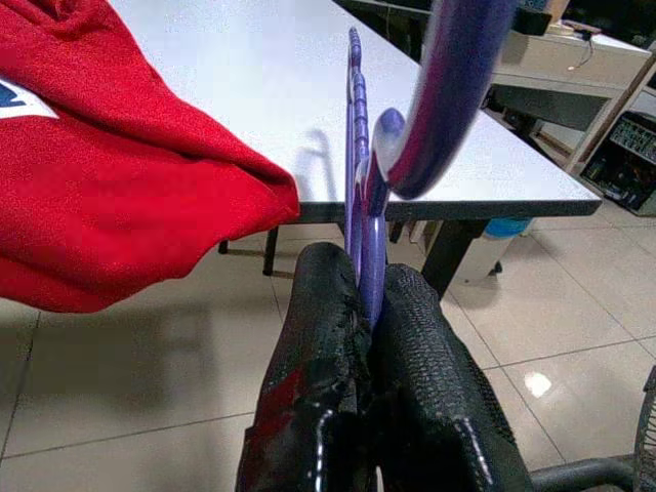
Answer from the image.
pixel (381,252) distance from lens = 0.082 m
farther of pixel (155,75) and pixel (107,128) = pixel (155,75)
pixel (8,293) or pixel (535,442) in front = pixel (8,293)
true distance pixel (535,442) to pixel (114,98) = 1.059 m
